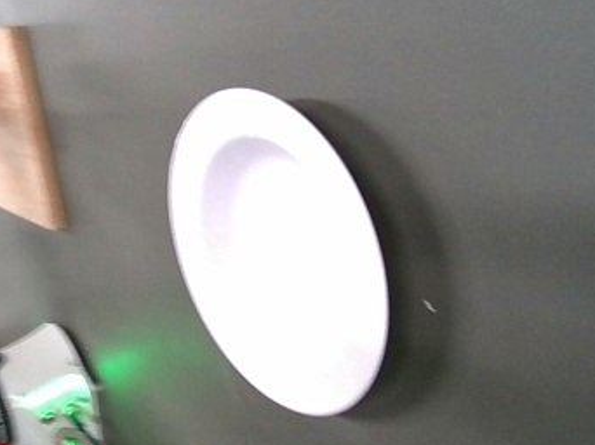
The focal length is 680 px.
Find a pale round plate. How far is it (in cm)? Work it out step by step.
Pixel: (277, 247)
Edges: (220, 93), (337, 413)
Apparent size = √((337 − 220)² + (413 − 93)²) = 341 px
True size ≈ 21.2 cm
Depth = focal length × true size ÷ apparent size = 680 × 21.2 ÷ 341 = 42.3 cm
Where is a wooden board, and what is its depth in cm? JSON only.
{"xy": [4, 143], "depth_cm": 88.0}
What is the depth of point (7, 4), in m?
0.750
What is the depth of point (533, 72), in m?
0.288
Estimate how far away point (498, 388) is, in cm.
35.4
